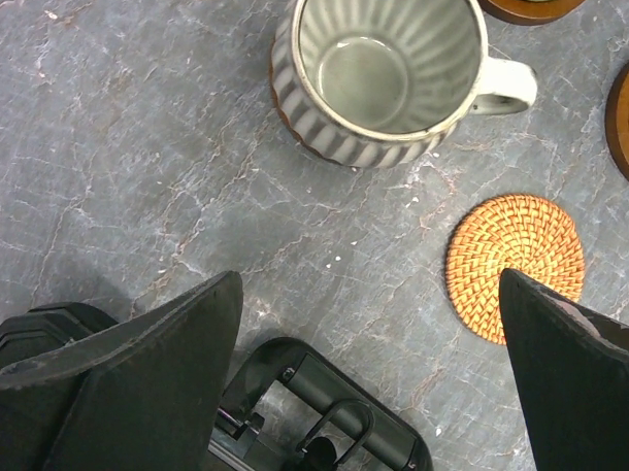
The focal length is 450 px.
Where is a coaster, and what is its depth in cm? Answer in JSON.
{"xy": [517, 233], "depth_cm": 29.0}
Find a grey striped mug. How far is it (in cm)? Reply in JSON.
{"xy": [387, 69], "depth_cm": 26.3}
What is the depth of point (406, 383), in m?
0.286
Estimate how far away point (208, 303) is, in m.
0.118
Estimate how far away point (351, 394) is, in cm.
26.0
